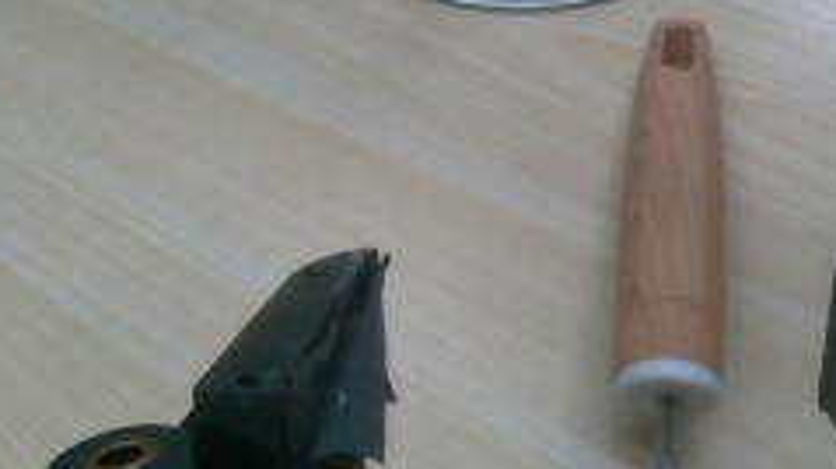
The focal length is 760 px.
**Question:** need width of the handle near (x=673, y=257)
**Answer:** 2.3 cm.

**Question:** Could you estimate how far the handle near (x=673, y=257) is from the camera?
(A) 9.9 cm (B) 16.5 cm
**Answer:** B

